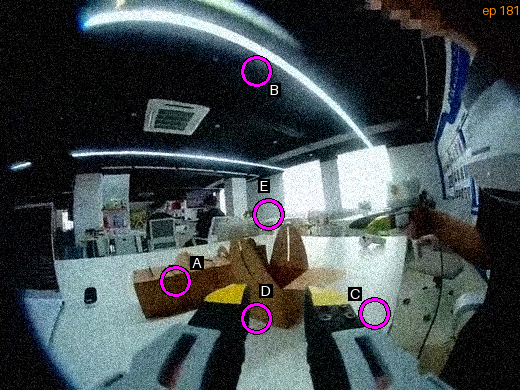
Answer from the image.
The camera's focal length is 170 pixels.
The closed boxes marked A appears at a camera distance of 0.295 meters.
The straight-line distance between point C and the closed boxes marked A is 0.397 meters.
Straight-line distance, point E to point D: 5.423 meters.
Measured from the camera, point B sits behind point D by 1.378 meters.
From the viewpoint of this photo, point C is 0.226 meters away.
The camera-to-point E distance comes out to 5.694 meters.
